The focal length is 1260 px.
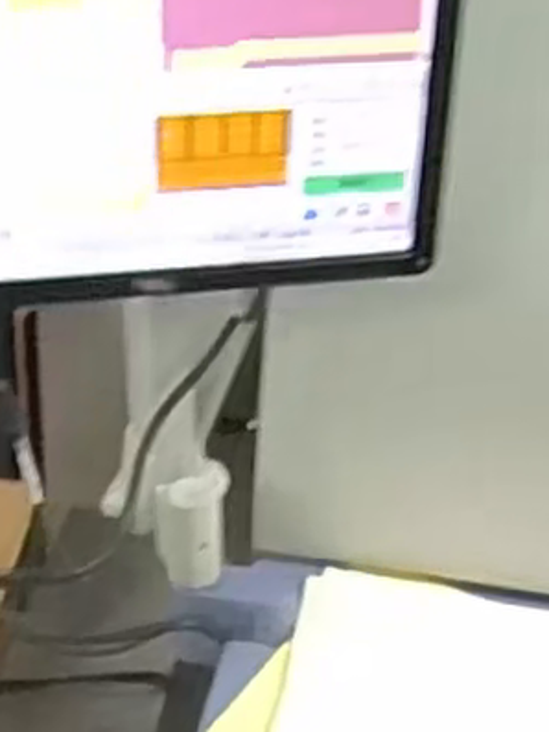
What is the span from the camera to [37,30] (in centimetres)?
71.8

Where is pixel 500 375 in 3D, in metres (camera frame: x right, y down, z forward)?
(0.178, 0.008, 1.022)

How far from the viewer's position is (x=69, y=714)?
4.988 feet

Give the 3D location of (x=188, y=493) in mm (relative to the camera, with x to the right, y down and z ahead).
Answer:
(-65, 97, 956)

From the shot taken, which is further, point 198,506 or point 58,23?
point 198,506

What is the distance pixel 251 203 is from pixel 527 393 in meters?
0.339

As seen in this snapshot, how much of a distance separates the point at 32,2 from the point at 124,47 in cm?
5.7

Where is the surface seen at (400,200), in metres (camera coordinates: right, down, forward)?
(0.079, -0.104, 0.813)

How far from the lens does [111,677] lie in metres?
1.598

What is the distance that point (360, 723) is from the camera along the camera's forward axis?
867mm

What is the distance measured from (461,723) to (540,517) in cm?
20.1

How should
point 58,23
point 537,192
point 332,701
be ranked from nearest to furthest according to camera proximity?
point 58,23
point 332,701
point 537,192

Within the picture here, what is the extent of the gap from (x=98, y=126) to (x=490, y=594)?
1.672 feet

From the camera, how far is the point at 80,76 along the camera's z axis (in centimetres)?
73.3

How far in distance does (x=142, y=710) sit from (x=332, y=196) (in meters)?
0.923

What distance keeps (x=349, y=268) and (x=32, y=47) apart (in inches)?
9.90

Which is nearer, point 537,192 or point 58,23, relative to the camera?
point 58,23

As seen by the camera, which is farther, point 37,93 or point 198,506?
point 198,506

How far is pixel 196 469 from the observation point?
0.968 m

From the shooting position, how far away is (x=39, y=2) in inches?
27.98

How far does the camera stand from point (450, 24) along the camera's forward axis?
0.766 metres

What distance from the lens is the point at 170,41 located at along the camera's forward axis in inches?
28.92

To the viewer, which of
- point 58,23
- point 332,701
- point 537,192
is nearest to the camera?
point 58,23
